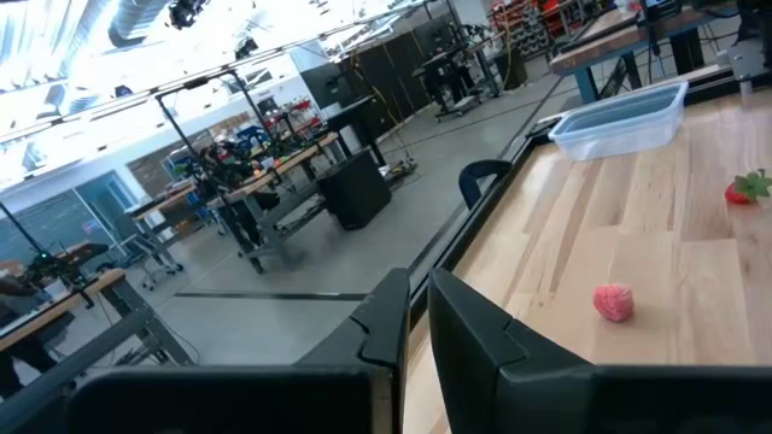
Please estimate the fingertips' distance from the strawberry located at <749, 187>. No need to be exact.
The gap from the gripper tips to the strawberry located at <749, 187> is around 40 centimetres.
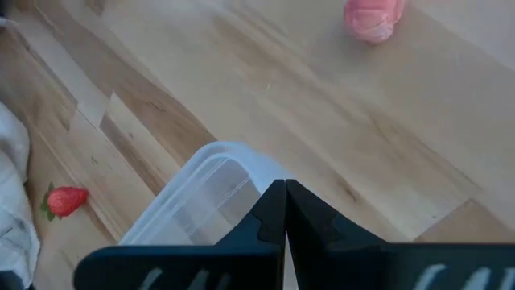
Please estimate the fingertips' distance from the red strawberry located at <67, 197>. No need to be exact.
The gap from the gripper tips to the red strawberry located at <67, 197> is around 26 centimetres.
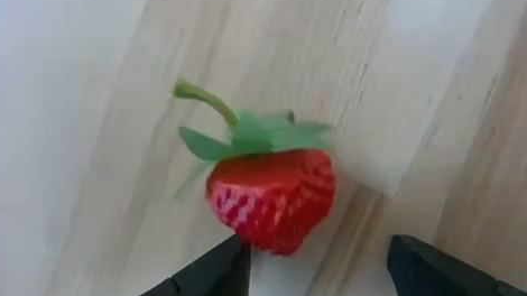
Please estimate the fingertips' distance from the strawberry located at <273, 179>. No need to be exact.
The gap from the gripper tips to the strawberry located at <273, 179> is around 3 centimetres.
